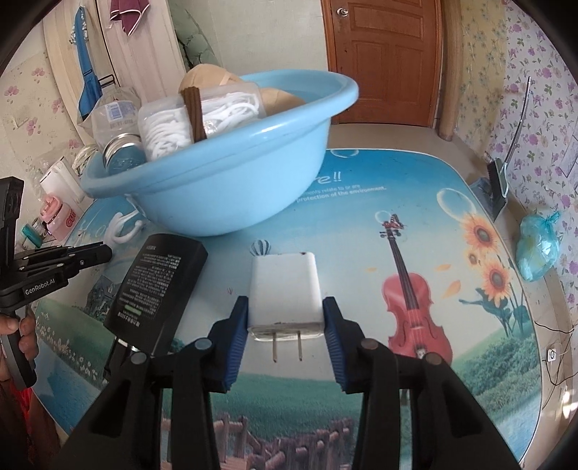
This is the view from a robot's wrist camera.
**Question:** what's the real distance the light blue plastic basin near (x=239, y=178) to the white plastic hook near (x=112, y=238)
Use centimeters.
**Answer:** 20 centimetres

